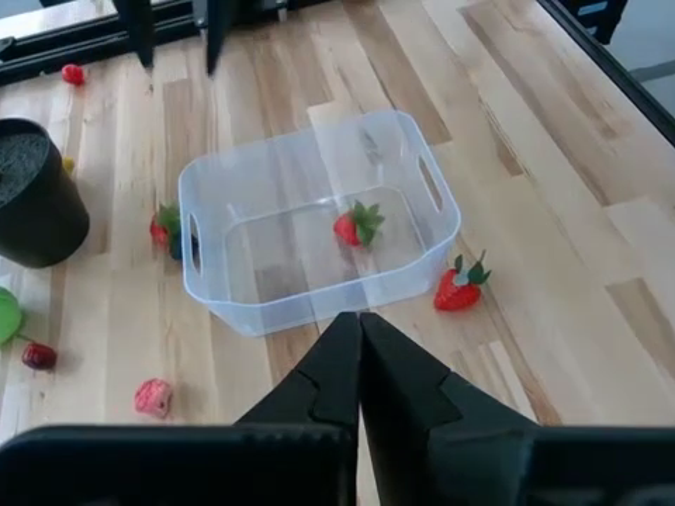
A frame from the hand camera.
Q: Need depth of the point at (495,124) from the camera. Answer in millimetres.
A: The camera is 459 millimetres from the point at (495,124).
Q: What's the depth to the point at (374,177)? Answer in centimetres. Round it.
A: It's about 44 centimetres away.
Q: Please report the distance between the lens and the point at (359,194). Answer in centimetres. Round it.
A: Roughly 43 centimetres from the viewpoint.
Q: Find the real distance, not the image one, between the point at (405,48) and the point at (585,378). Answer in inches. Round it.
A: I'd say 16 inches.
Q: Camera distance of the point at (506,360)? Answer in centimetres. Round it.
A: 33 centimetres.
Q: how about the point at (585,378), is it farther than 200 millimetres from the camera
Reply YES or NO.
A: YES.
